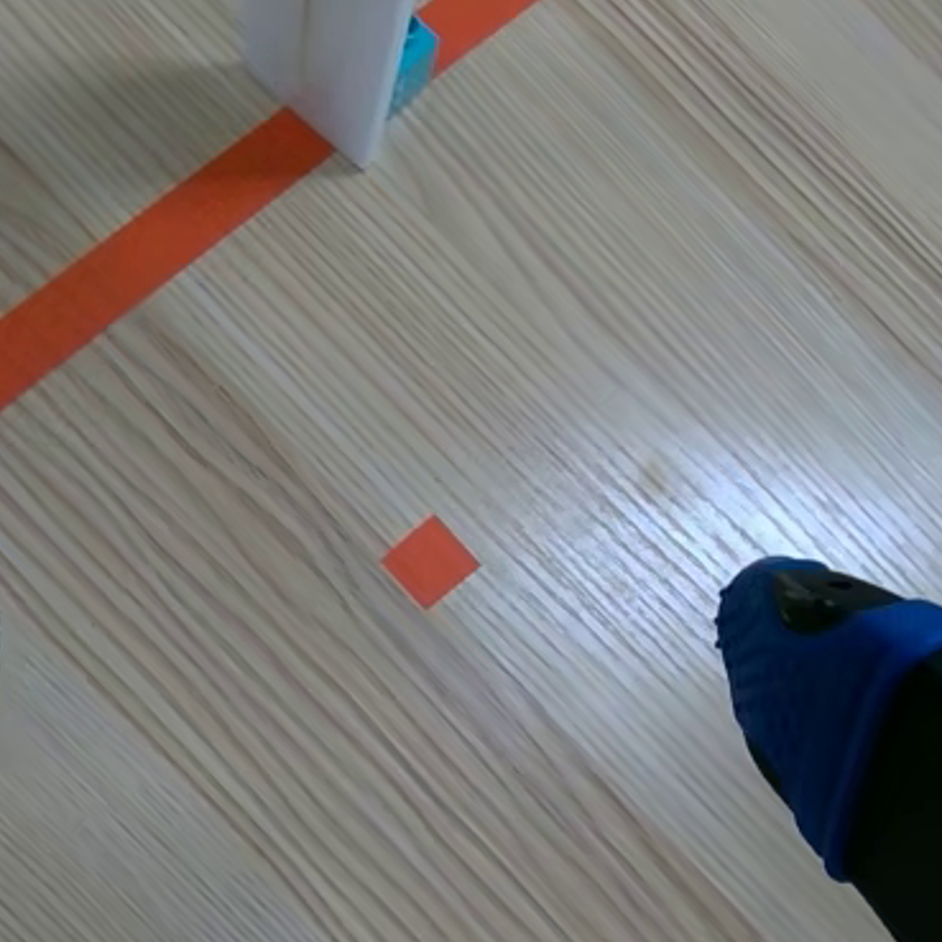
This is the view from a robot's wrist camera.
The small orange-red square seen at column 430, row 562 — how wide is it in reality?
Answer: 0.7 inches
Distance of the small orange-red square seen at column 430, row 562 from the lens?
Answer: 10.8 inches
